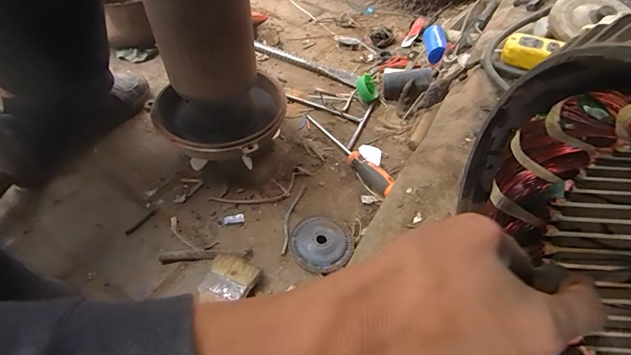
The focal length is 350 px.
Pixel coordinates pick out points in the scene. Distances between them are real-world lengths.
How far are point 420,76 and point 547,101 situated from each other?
0.529 meters

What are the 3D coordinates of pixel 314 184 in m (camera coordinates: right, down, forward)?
(-0.001, 0.012, 0.612)

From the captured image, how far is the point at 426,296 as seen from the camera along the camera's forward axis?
0.149m

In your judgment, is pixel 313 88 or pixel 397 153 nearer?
pixel 397 153

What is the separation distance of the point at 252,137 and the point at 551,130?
1.381 feet

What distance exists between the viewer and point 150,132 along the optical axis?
68.3 centimetres

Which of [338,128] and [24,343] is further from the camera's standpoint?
[338,128]

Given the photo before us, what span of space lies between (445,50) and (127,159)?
729 millimetres

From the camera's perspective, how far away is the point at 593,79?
19.3 centimetres

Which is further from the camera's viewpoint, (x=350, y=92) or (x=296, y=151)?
(x=350, y=92)

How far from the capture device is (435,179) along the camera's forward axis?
42.1 centimetres

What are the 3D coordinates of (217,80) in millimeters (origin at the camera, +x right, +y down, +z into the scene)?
(-132, -131, 471)

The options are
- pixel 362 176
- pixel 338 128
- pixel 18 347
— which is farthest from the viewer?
pixel 338 128

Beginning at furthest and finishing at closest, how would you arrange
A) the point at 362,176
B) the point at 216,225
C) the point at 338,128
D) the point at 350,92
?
the point at 350,92, the point at 338,128, the point at 362,176, the point at 216,225

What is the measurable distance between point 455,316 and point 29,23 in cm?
63.7

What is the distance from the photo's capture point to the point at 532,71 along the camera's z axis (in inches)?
8.17

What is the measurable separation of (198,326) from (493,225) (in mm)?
145

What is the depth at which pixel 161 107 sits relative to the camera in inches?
23.11

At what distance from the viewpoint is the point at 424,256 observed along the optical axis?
158 millimetres

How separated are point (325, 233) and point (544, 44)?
46.7cm

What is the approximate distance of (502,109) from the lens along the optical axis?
245mm

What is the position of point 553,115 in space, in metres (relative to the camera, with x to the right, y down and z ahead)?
(0.139, -0.036, 0.204)

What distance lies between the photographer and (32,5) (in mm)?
479
